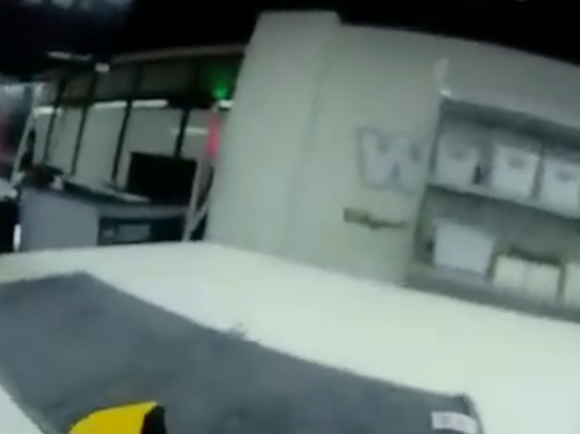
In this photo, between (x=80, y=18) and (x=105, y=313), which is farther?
(x=80, y=18)

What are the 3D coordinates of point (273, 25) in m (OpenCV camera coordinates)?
(-0.249, -1.938, 3.498)

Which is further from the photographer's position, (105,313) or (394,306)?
(394,306)

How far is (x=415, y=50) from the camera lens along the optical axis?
3.016 metres

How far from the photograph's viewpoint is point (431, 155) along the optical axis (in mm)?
2424

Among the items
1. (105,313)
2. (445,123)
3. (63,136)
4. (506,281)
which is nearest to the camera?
(105,313)

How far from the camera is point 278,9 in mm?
3514

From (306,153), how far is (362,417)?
9.996 feet

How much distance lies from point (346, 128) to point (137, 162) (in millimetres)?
2730

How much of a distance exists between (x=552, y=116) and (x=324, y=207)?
196.2 cm

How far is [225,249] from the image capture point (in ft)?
4.414

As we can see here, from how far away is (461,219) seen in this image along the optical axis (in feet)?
9.259

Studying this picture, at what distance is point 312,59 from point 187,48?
2.021m

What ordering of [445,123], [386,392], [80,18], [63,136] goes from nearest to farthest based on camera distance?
[386,392], [80,18], [445,123], [63,136]

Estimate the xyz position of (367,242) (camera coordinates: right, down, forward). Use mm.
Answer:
(644, 215, 3092)

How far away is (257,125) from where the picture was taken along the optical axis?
3435mm

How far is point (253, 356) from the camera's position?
47.1cm

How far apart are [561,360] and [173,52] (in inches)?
200.63

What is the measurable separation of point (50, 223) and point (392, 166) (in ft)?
9.182

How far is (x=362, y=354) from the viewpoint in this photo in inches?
21.33

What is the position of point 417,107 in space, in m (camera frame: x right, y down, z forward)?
(1.057, -0.958, 3.014)

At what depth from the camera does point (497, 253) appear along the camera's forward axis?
2.705 metres
